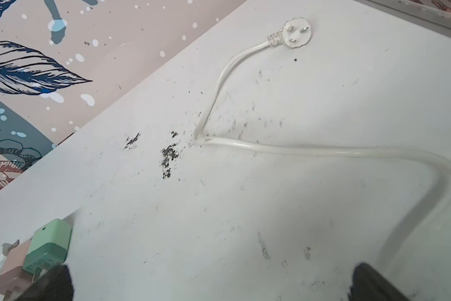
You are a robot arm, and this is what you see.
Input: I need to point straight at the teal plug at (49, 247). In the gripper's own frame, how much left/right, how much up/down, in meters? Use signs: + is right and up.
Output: -0.178, -0.176
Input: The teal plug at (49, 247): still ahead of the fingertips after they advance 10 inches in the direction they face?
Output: No
